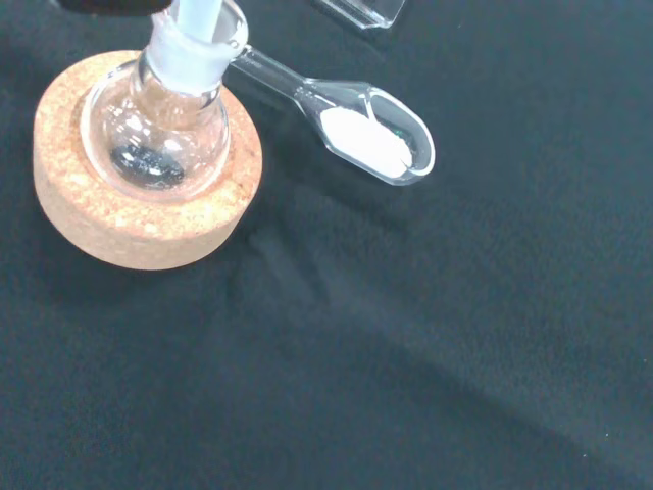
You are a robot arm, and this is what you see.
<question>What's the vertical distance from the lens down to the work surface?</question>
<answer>22.3 cm</answer>
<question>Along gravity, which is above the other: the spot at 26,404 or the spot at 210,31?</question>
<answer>the spot at 210,31</answer>
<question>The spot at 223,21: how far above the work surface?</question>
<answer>9.0 cm</answer>
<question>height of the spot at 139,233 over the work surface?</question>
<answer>2.8 cm</answer>
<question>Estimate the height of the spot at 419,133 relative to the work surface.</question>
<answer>1.7 cm</answer>
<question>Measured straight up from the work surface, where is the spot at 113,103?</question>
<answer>4.1 cm</answer>
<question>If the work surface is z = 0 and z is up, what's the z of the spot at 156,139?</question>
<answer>4.3 cm</answer>
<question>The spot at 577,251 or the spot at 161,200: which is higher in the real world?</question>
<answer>the spot at 161,200</answer>
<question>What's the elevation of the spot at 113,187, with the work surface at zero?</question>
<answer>3.0 cm</answer>
